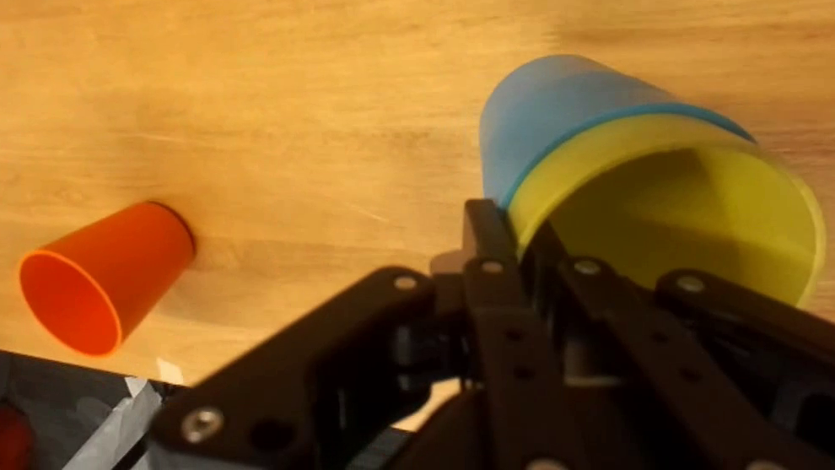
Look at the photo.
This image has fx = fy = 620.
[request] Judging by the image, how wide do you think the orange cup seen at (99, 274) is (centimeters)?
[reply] ~6.8 centimeters
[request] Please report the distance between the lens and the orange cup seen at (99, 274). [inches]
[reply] ~13.7 inches
